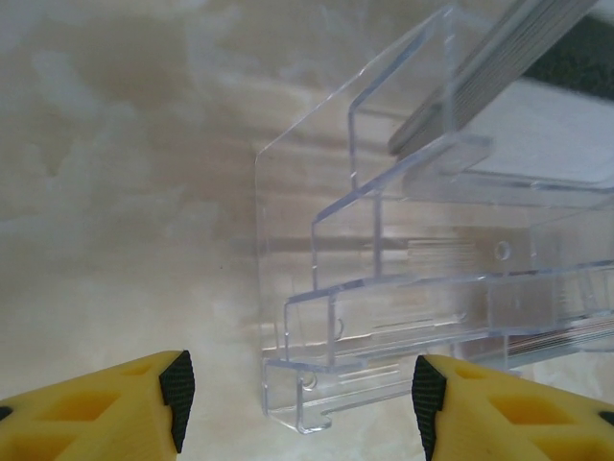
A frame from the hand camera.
Prompt: closer one? the surface at (116,133) / the surface at (465,426)
Response: surface at (465,426)

Prompt: farther from camera: the surface at (251,158) than the surface at (438,383)?
Response: Yes.

Prompt: How far does the camera sit from the surface at (122,157)? (in cm) Leave out the unit.
Response: 13.1

Prompt: Give me the range from the camera to the surface at (139,356). (in cm) Leave out the unit.
Response: 12.8

Prompt: What's the camera's distance to the surface at (244,441)? (in cm) Leave out the unit.
Response: 14.1

